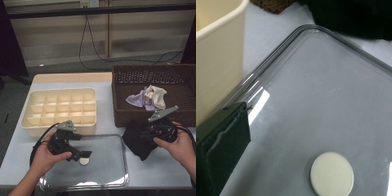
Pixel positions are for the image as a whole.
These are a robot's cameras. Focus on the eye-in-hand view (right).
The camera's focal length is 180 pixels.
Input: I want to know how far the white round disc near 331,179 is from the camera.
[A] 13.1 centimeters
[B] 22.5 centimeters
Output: A
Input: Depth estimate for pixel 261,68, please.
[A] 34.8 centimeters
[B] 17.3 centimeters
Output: B
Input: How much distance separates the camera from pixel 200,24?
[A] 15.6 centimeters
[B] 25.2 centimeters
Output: A
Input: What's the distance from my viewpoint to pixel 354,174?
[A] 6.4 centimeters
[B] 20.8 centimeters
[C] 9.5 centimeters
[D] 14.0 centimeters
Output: D
